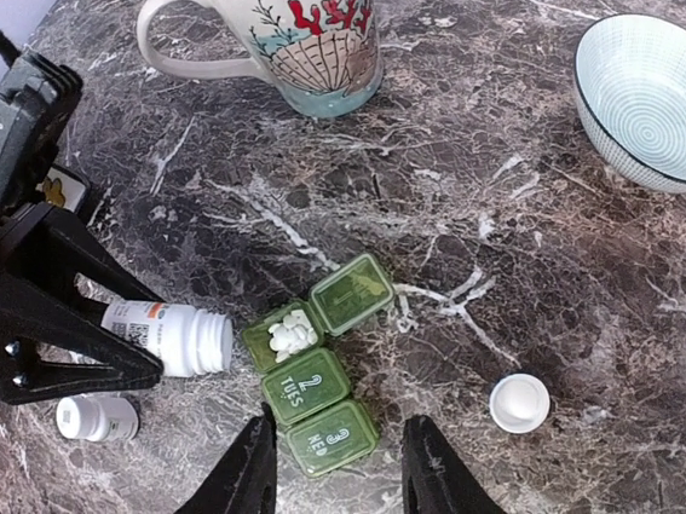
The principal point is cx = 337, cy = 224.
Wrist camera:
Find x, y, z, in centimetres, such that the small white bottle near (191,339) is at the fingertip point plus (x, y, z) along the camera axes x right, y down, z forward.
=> (-6.0, -0.5, 6.5)
